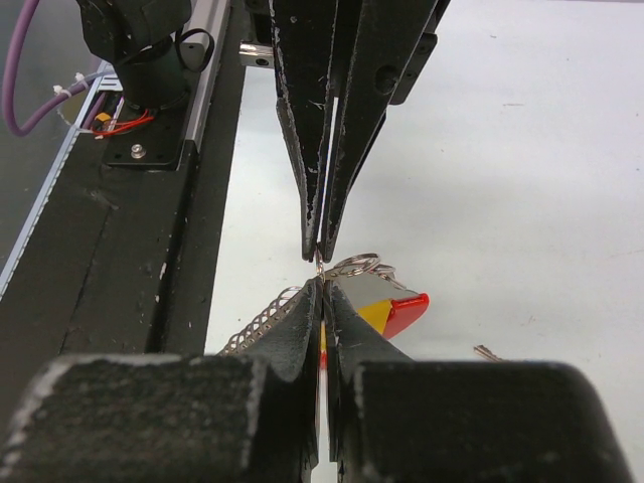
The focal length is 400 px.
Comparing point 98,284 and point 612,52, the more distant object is point 612,52.
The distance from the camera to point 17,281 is 0.31 m.
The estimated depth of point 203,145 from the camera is 0.42 m.
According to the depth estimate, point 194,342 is 0.30 m from the camera.
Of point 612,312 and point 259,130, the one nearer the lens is point 612,312.
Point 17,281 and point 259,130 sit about 0.25 m from each other.
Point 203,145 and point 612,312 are 0.41 m apart.
